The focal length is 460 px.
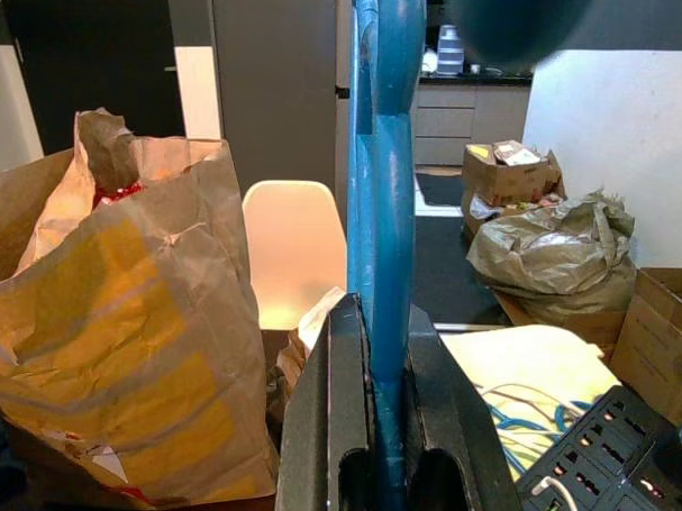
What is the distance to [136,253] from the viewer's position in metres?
0.255

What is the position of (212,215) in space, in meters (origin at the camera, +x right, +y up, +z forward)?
(-0.090, 0.029, 0.321)

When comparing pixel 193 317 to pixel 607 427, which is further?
pixel 607 427

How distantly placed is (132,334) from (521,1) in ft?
0.811

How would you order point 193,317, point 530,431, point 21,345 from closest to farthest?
point 21,345 < point 193,317 < point 530,431

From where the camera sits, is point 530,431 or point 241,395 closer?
point 241,395

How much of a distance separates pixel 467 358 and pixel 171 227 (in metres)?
0.380

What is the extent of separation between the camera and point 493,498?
0.203 ft

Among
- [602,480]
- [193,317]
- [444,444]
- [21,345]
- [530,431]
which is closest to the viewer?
[444,444]

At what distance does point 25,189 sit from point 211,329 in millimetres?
173

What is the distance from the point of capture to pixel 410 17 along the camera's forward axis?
2.57 inches

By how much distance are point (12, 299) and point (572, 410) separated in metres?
0.462

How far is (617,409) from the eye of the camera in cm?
41.0

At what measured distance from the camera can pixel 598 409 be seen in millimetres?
414

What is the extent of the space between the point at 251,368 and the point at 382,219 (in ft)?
0.964

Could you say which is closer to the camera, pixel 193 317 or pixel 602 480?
pixel 193 317

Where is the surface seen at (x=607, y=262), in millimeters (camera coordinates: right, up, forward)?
(863, -22, 1490)

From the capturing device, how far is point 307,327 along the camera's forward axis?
0.399m

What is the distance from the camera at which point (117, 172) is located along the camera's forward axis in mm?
344

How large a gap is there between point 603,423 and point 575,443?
3.7cm

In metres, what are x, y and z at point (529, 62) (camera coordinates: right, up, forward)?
(0.032, 0.033, 0.077)

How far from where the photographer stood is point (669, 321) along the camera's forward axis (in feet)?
4.160

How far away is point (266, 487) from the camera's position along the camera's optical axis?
37.5 centimetres
